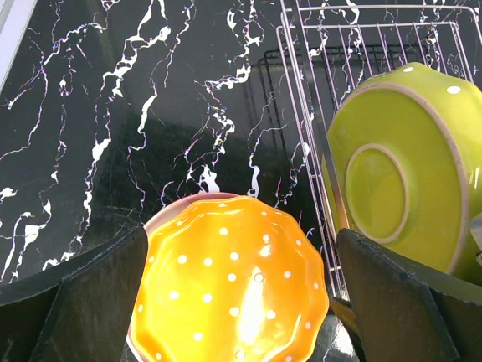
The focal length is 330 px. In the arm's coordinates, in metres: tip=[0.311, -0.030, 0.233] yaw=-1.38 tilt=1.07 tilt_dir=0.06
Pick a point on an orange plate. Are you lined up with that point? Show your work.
Orange plate: at (232, 304)
Where the gripper would land, going straight down: (204, 247)
Offset right in the picture ~ 0.030 m
Offset up in the picture ~ -0.057 m
Picture right, in the arm's axes = (cos(yaw), sin(yaw)) = (cos(-1.38), sin(-1.38)) = (0.190, -0.982)
Picture up, in the arm's axes = (-sin(yaw), cos(yaw)) = (0.982, 0.190)
Move = offset right * picture right + offset up * picture up = 0.030 * (0.190, -0.982) + (-0.057) * (0.982, 0.190) = (-0.050, -0.040) m
Target = tip + move = (0.311, -0.030) + (-0.050, -0.040) = (0.261, -0.070) m
Length of the move = sqrt((-0.050)**2 + (-0.040)**2) = 0.064 m
Lined up (within 0.02 m)? 0.064 >= 0.02, so no
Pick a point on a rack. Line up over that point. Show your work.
Rack: at (334, 45)
Where the gripper would land, going straight down: (204, 247)
Offset right in the picture ~ 0.172 m
Offset up in the picture ~ 0.277 m
Picture right, in the arm's axes = (cos(yaw), sin(yaw)) = (cos(-1.38), sin(-1.38)) = (0.190, -0.982)
Picture up, in the arm's axes = (-sin(yaw), cos(yaw)) = (0.982, 0.190)
Move = offset right * picture right + offset up * picture up = 0.172 * (0.190, -0.982) + 0.277 * (0.982, 0.190) = (0.305, -0.116) m
Target = tip + move = (0.311, -0.030) + (0.305, -0.116) = (0.616, -0.146) m
Length of the move = sqrt(0.305**2 + (-0.116)**2) = 0.326 m
Lined up before the move (within 0.02 m)? 0.326 >= 0.02, so no
